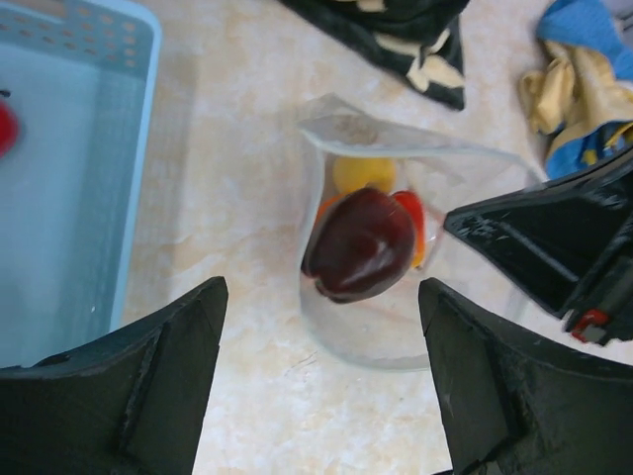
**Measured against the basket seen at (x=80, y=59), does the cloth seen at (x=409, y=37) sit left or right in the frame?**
right

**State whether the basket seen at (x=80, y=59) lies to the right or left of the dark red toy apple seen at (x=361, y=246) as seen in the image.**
left

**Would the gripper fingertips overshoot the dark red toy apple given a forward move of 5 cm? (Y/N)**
N

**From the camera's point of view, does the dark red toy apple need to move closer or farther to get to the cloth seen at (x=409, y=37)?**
farther

